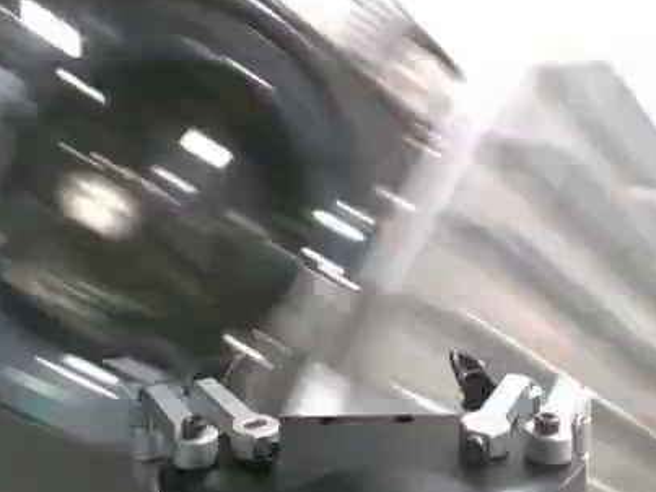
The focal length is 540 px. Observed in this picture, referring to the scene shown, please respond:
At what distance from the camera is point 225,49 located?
2.274ft

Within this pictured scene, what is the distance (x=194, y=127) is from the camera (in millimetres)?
717

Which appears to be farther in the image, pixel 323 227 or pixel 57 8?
pixel 323 227

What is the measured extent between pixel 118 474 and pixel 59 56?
1.792ft

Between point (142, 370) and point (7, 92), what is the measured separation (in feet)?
1.27

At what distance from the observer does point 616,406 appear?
2.70 m

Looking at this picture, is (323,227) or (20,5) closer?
(20,5)

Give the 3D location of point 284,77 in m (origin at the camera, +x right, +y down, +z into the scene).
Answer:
(-0.060, -0.229, 0.732)

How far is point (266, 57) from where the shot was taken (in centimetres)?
71.4

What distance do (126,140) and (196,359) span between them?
31.6 cm

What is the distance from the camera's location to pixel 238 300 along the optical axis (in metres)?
0.79

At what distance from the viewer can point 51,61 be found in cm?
61.8

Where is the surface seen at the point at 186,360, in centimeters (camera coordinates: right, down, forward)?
(-20.1, 16.3, 76.7)

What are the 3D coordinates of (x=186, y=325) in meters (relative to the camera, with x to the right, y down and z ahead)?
(-0.199, 0.111, 0.760)

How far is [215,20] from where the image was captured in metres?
0.68

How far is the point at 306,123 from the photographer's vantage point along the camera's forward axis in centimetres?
76.4

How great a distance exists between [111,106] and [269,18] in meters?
0.23

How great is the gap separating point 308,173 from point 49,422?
47.4 centimetres

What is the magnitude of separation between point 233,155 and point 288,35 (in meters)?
0.18

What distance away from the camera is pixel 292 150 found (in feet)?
2.54
